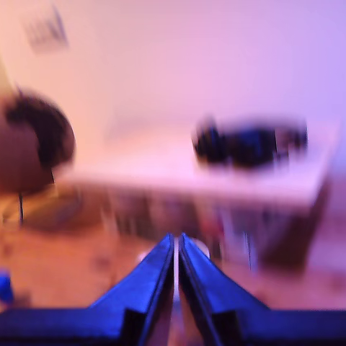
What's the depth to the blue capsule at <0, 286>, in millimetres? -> Close to 494 millimetres.
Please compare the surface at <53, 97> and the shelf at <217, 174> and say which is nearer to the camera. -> The shelf at <217, 174> is closer.
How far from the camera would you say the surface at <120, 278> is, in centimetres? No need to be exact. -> Looks like 52 centimetres.
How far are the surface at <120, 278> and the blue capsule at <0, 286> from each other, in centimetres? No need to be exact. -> Around 18 centimetres.
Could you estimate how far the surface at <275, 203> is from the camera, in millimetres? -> The camera is 397 millimetres from the surface at <275, 203>.
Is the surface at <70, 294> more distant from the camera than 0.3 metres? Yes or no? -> yes
